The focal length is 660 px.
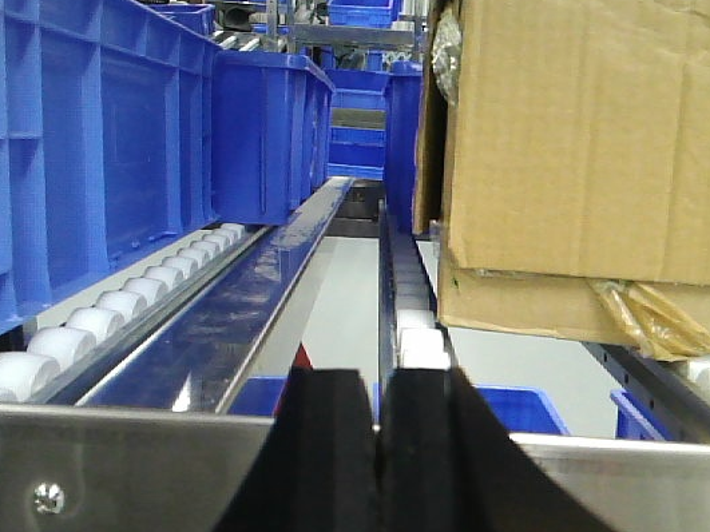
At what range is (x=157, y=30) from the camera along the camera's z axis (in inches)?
18.15

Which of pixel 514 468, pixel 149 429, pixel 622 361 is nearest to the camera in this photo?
pixel 514 468

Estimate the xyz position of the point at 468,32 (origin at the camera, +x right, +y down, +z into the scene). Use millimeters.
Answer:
(56, -116, 324)

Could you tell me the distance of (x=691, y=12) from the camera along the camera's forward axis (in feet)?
1.012

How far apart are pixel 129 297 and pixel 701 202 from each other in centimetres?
32.0

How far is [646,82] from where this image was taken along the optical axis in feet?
1.040

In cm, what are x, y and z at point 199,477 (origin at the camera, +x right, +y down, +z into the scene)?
(-4.5, 6.2, 20.1)

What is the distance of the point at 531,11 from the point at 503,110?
49mm

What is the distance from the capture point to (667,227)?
328mm

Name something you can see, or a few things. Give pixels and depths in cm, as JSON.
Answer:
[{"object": "cardboard box", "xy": [617, 124], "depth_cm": 32.3}, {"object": "rollers", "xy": [43, 350], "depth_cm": 31.2}]

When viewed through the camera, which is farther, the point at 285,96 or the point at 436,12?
the point at 285,96

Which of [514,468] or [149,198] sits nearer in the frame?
[514,468]

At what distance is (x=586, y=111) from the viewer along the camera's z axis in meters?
0.324

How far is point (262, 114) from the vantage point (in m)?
0.631

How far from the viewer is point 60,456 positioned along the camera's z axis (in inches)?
7.90

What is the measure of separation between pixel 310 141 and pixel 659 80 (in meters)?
0.524

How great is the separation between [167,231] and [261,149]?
0.521ft

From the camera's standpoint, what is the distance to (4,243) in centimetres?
29.0
